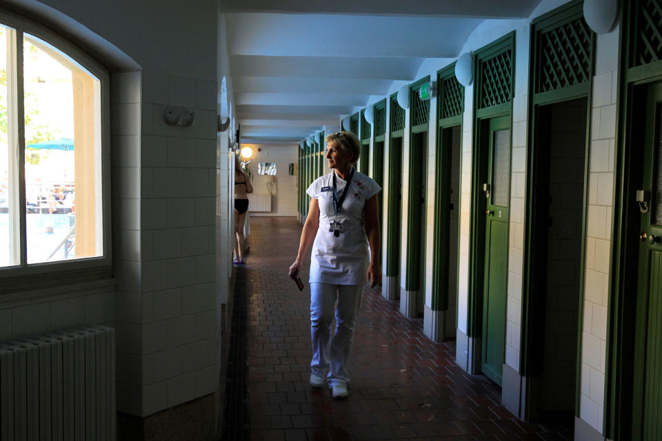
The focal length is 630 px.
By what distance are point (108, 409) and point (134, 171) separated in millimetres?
1187

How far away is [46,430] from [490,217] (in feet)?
11.0

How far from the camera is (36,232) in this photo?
2.90 metres

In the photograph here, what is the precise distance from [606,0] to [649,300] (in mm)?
1467

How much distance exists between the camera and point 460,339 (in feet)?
17.3

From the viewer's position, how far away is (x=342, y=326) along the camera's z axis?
430 cm

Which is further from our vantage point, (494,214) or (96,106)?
(494,214)

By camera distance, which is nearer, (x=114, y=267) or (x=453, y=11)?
(x=114, y=267)

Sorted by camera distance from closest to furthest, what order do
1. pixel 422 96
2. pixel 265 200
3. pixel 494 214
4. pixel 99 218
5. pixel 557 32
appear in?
1. pixel 99 218
2. pixel 557 32
3. pixel 494 214
4. pixel 422 96
5. pixel 265 200

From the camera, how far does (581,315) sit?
3438 mm

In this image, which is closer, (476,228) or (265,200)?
(476,228)

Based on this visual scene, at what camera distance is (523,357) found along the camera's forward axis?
415 centimetres

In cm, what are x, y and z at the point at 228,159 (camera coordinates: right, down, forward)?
(-109, -65, 666)

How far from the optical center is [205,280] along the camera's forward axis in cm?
356

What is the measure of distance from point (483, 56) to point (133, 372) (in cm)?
345

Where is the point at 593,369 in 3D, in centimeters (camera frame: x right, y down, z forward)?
(139, 79, 331)

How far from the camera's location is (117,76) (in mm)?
3223

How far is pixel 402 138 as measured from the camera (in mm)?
7918

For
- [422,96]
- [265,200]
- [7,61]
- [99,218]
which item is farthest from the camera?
[265,200]

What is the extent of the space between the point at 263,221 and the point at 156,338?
19965mm

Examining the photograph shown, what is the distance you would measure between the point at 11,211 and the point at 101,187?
498 mm

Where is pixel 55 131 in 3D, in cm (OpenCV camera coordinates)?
(-133, -43, 302)

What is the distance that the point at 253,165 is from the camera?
27.2m
